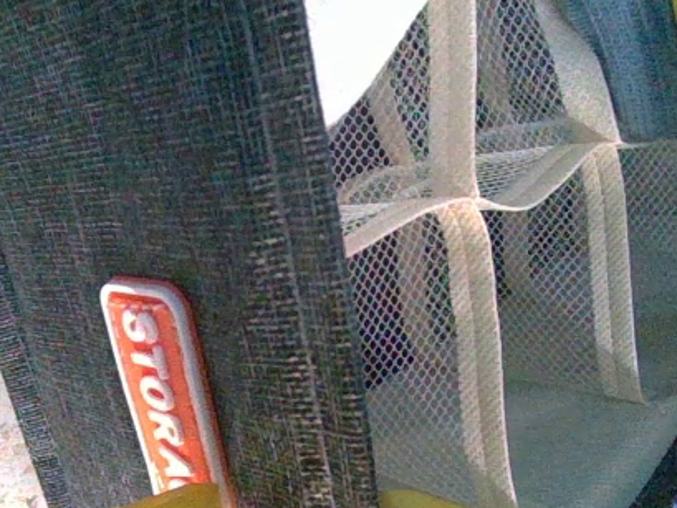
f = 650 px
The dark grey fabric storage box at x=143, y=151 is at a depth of 3 inches.
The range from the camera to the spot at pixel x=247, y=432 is 3 inches.
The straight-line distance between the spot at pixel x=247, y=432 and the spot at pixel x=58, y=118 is 2 inches.
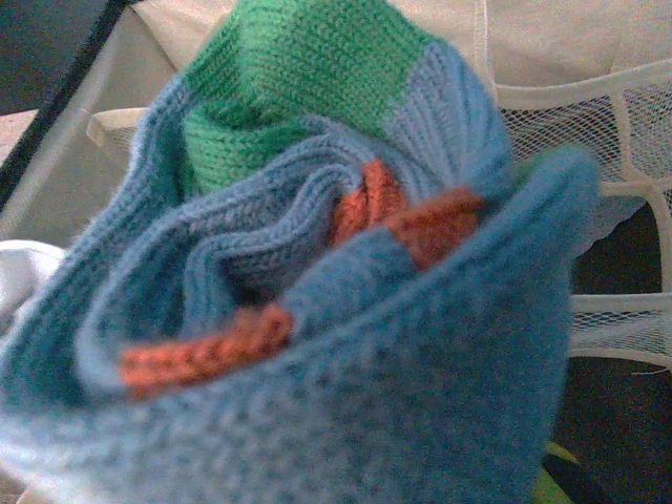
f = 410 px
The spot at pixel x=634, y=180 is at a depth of 6 inches.
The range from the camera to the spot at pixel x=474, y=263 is 2 inches.
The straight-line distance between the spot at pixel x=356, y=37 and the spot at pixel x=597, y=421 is 6 inches.
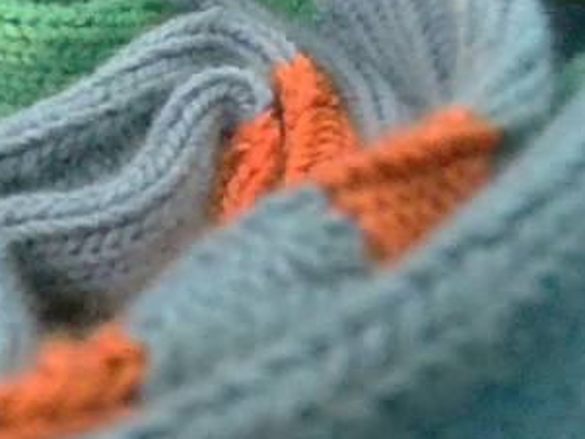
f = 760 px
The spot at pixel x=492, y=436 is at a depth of 2 inches.
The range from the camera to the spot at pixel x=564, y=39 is 17 inches.
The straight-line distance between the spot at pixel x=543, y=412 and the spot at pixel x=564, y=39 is 17 inches.
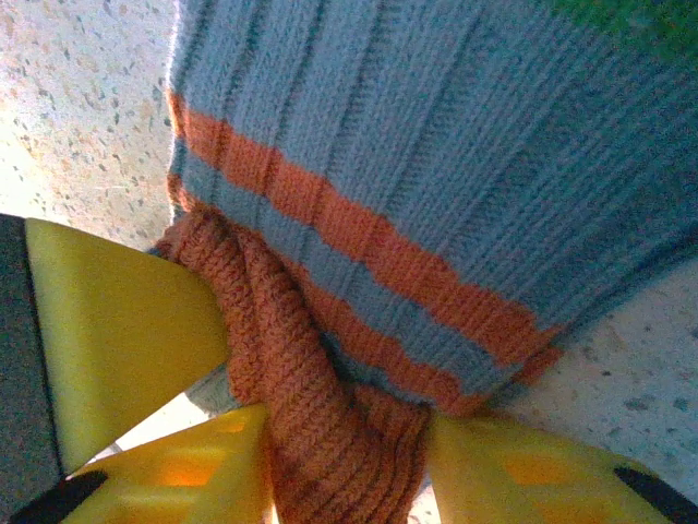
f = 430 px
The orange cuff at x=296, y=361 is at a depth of 3 inches.
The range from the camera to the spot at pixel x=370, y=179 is 3 inches.
